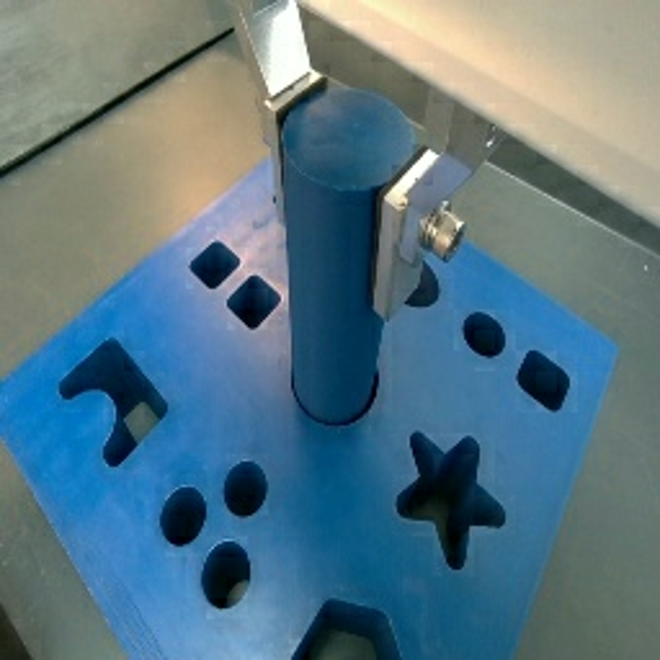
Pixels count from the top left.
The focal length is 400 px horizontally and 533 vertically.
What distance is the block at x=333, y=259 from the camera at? ~12.3 cm
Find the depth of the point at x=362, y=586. ~15.3 cm
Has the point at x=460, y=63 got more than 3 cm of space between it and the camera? yes
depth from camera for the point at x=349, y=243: ~11.9 cm
